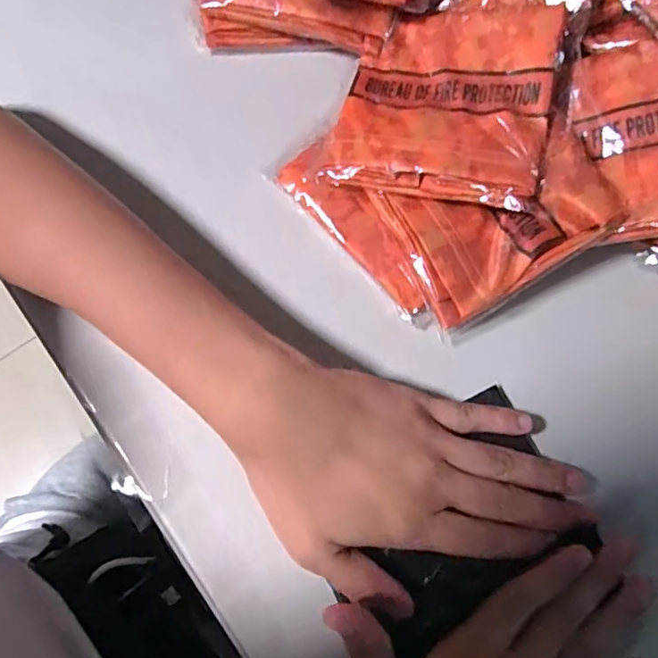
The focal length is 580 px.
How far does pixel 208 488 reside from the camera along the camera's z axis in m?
0.31

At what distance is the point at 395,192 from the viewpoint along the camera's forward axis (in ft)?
1.13

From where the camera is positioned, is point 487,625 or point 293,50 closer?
point 487,625

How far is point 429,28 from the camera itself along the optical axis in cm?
36.9

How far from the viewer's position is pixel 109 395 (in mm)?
315

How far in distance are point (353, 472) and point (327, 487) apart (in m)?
0.01

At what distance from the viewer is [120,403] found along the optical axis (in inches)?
12.43

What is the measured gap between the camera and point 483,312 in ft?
1.09

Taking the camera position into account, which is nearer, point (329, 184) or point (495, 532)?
point (495, 532)

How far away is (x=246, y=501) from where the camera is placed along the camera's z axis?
30.8cm

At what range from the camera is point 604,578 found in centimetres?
29.0

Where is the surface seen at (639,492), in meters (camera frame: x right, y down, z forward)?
(0.176, 0.093, 0.332)

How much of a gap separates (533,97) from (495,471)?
0.698 ft

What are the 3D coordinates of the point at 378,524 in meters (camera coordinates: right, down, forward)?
(0.023, 0.094, 0.275)

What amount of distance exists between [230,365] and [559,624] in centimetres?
20.2

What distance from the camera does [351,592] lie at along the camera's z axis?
0.900 feet

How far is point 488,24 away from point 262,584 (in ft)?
1.13

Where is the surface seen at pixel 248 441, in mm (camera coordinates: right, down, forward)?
(-38, 54, 272)

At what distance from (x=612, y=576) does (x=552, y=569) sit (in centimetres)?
3.0

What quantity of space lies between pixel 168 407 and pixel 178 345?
6.0 centimetres

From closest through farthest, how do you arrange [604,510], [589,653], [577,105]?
[589,653] < [604,510] < [577,105]

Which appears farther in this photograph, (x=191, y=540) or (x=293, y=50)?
(x=293, y=50)

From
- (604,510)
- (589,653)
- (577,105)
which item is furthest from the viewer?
(577,105)
